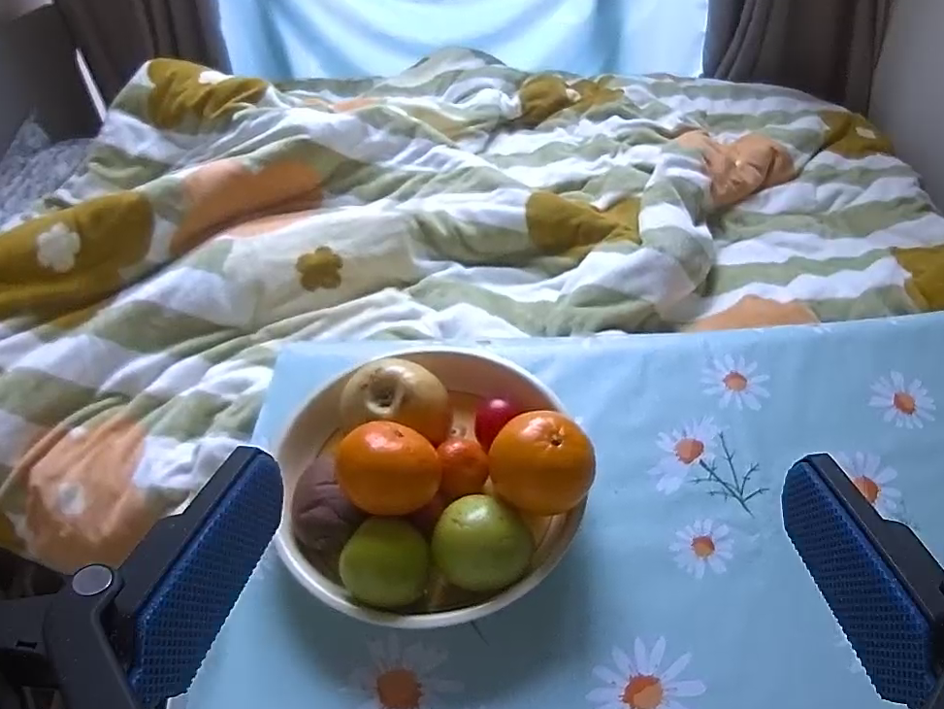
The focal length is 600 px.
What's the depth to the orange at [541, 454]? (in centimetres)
31 centimetres.

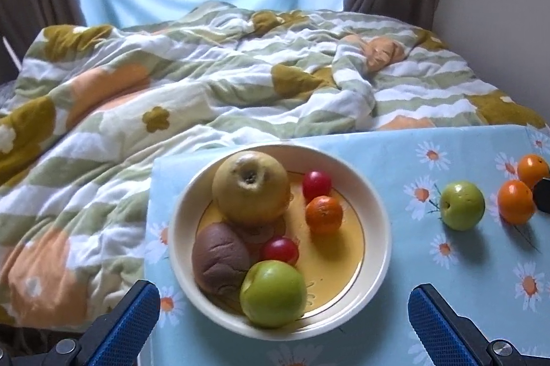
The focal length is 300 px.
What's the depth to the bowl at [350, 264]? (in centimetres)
27 centimetres.

